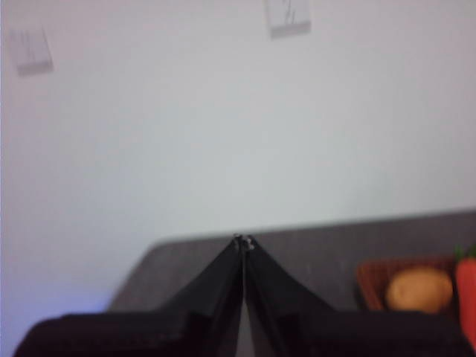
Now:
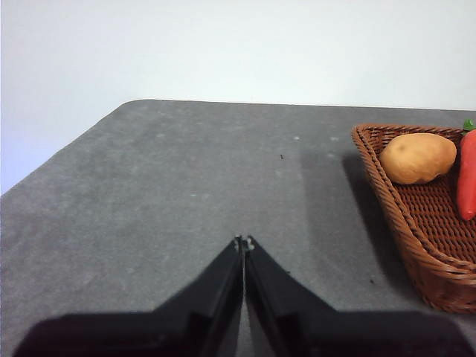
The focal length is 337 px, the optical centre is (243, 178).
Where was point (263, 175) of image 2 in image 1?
hidden
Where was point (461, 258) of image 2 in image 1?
out of view
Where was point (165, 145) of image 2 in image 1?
hidden
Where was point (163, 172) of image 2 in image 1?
hidden
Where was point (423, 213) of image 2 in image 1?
out of view
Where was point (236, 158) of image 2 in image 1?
hidden
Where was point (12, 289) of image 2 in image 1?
out of view
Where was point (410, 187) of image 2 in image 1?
hidden
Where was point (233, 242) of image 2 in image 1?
on the gripper
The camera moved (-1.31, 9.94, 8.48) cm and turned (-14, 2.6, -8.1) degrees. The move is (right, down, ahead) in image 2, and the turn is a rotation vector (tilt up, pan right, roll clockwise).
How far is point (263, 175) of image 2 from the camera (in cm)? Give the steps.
Same point in image 1: hidden, so can't triangulate
Depth ≈ 45.8 cm
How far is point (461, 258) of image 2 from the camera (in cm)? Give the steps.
Same point in image 1: out of view, so can't triangulate
Depth ≈ 30.3 cm
